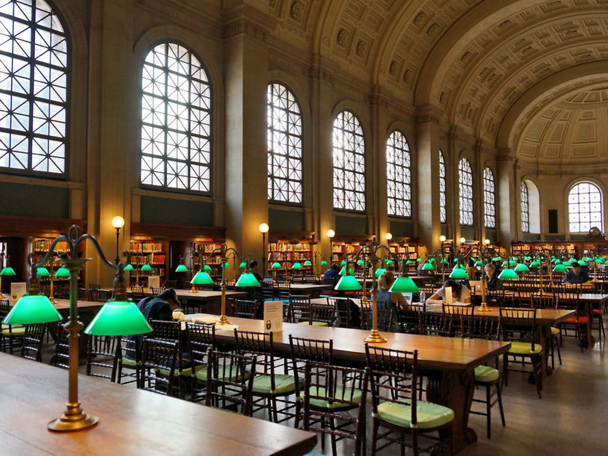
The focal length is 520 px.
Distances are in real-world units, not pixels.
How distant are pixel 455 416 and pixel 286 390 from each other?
1557 mm

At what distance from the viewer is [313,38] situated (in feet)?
65.9

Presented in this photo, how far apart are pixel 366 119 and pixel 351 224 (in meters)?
4.93

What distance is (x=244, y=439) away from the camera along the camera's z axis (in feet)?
8.33

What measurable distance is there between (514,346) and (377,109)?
59.8 feet

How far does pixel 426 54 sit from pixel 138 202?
17.7 metres

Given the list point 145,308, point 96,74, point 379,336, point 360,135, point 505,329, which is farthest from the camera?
point 360,135

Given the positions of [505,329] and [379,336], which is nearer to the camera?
[379,336]

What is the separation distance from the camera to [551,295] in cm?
968

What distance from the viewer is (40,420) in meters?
2.80

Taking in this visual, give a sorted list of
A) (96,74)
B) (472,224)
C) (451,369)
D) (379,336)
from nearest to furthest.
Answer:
(451,369)
(379,336)
(96,74)
(472,224)

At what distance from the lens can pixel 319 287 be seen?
13.7m

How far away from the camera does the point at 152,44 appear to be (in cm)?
1509

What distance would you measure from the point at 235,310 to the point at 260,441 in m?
7.29

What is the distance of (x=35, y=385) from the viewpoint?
3.54m

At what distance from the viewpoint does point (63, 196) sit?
12.9 m

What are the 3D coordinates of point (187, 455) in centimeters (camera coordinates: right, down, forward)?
(-52, 102, 232)

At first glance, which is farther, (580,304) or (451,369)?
(580,304)

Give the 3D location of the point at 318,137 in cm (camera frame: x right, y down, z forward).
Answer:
(56, -354, 2041)

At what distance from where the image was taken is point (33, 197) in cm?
1236

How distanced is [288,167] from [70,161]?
8.40m

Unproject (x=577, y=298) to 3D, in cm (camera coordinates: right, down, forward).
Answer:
(497, 128, 946)
